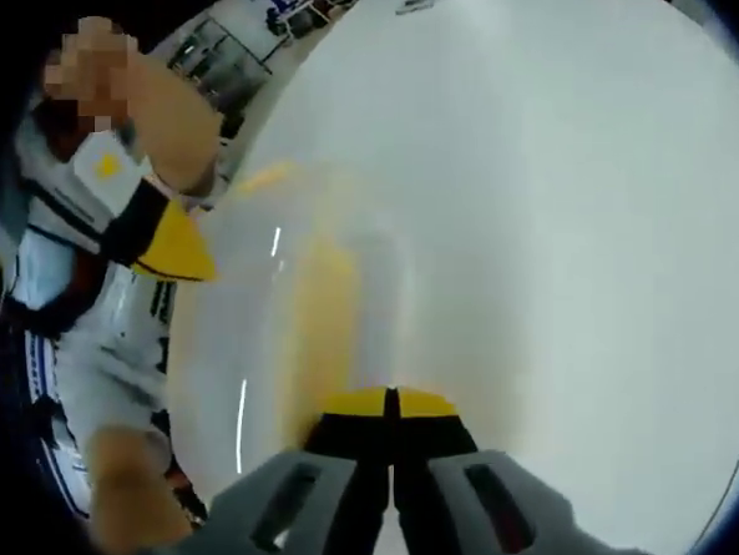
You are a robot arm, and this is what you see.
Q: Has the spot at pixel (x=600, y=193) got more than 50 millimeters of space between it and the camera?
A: yes
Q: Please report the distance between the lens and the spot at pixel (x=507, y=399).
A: 111 millimeters
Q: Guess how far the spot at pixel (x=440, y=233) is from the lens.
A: 158 millimeters
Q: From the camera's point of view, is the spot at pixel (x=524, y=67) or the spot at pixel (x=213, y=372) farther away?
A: the spot at pixel (x=213, y=372)
